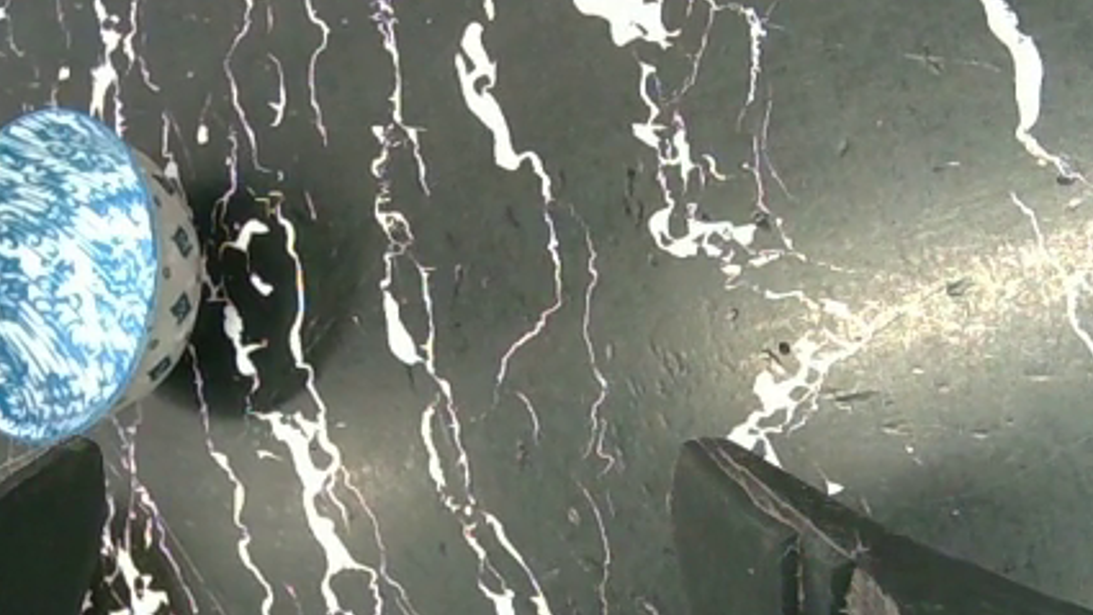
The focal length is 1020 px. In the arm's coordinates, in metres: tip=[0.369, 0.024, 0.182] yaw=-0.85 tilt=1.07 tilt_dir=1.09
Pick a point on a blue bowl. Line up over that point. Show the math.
Blue bowl: at (55, 268)
Where the gripper would land: (715, 439)
Gap right in the picture ~ -0.258 m
Gap up in the picture ~ 0.066 m
Picture right, in the arm's axes = (cos(yaw), sin(yaw)) = (cos(-0.85), sin(-0.85)) = (0.660, -0.751)
Picture up, in the arm's axes = (-sin(yaw), cos(yaw)) = (0.751, 0.660)
Move = gap right * picture right + gap up * picture up = -0.258 * (0.660, -0.751) + 0.066 * (0.751, 0.660) = (-0.121, 0.237) m
New position = tip + move = (0.369, 0.024) + (-0.121, 0.237) = (0.248, 0.261) m
Distance to move = sqrt((-0.121)**2 + 0.237**2) = 0.266 m
Lined up before the move (within 0.02 m)? 0.266 >= 0.02, so no
